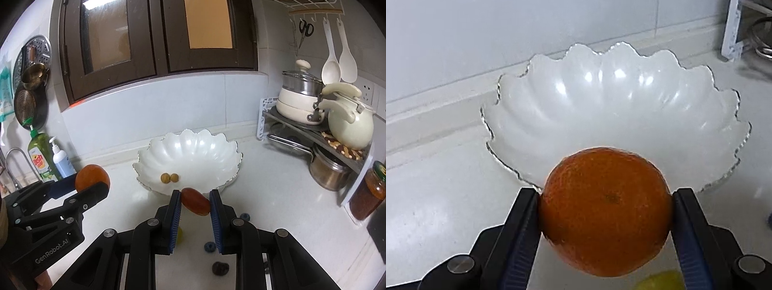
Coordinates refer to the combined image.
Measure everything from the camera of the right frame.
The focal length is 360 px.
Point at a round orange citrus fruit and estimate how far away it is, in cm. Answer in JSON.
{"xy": [607, 211], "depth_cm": 10.3}
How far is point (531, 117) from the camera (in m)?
0.437
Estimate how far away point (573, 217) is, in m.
0.104
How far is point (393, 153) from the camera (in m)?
0.405
